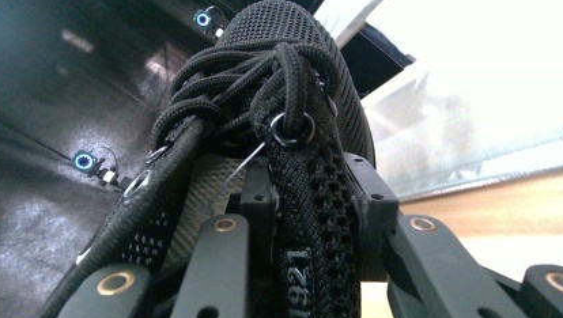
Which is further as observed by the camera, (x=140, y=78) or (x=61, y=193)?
(x=140, y=78)

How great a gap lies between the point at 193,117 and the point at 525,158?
0.28 m

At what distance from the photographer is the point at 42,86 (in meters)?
1.15

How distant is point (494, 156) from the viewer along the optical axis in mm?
279

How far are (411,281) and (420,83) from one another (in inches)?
18.56

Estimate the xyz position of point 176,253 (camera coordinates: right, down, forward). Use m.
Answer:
(-0.030, 0.027, 0.082)

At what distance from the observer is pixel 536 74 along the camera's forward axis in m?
0.29

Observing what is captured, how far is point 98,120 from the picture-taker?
1.23m

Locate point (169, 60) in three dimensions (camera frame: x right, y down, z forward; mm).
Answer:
(-552, -486, 1450)

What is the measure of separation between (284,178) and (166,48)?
1590mm

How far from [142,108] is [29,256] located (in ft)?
2.29

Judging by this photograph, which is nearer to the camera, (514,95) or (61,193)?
(514,95)

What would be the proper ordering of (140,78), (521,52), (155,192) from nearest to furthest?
(155,192) < (521,52) < (140,78)

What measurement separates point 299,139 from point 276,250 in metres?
0.03

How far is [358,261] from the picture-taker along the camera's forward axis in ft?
0.26

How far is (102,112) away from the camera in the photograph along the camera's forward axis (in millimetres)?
1247

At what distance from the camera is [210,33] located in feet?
5.17

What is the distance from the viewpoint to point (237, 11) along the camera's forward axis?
1.58m

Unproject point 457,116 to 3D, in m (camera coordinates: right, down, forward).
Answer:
(0.212, -0.051, 0.355)

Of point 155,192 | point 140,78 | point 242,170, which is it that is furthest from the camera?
point 140,78

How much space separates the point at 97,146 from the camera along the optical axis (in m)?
1.20

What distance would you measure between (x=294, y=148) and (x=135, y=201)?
4.3 centimetres

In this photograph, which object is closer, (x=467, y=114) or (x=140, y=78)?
(x=467, y=114)
